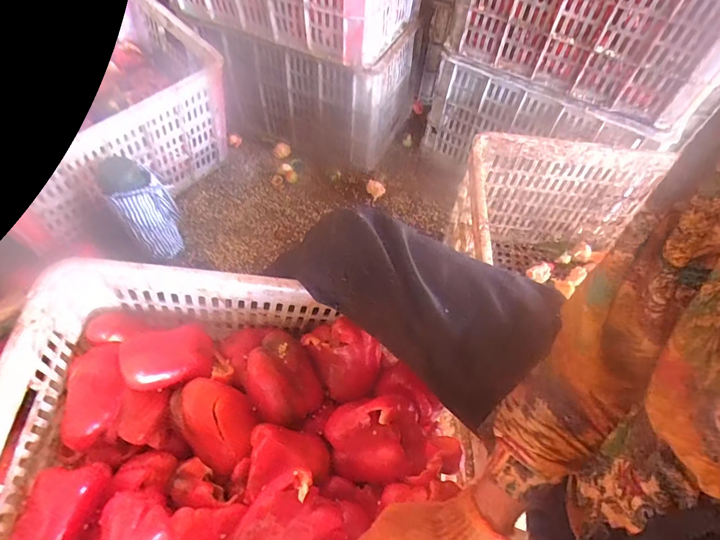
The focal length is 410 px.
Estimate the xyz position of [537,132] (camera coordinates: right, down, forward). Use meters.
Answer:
(0.401, -0.312, 0.928)

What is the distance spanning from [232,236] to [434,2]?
0.754 m

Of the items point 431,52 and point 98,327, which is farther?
point 431,52

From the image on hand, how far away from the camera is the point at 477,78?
885 millimetres

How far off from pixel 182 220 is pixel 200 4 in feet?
1.535

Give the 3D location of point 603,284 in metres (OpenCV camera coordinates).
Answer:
(0.159, 0.009, 0.268)

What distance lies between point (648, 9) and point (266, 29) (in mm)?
685

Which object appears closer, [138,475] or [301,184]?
[138,475]

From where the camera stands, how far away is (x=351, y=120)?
0.954m

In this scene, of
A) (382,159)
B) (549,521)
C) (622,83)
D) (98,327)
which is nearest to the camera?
(549,521)

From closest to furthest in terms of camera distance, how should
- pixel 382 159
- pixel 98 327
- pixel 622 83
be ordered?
1. pixel 98 327
2. pixel 622 83
3. pixel 382 159

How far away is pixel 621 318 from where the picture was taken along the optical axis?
0.306m

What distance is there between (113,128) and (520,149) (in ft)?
2.455

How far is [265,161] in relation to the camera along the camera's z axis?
1.099 metres

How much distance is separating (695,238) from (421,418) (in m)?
0.395

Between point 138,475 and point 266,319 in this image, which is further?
point 266,319

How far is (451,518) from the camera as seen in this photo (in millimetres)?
335

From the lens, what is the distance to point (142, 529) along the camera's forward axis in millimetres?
369

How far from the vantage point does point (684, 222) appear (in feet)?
0.714

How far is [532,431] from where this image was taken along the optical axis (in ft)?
1.124

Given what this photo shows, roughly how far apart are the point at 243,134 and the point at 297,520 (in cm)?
97.7

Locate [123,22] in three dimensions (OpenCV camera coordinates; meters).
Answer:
(-0.567, -0.595, 0.985)

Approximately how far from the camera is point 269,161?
1.097 m
